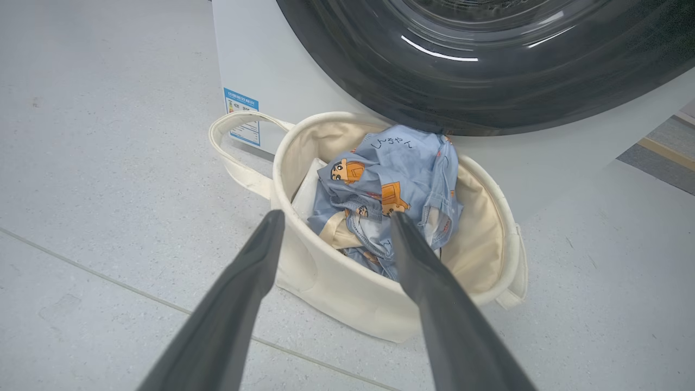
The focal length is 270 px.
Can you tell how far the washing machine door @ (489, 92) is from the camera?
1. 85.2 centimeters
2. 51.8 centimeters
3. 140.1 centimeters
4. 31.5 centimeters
4
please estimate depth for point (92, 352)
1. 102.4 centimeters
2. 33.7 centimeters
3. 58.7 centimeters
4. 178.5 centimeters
2
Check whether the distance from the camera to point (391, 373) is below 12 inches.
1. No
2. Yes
1
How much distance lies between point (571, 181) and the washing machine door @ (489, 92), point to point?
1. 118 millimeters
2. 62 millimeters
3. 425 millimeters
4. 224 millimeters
4
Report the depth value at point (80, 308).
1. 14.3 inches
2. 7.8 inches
1
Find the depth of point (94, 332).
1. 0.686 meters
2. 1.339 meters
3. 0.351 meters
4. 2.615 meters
3
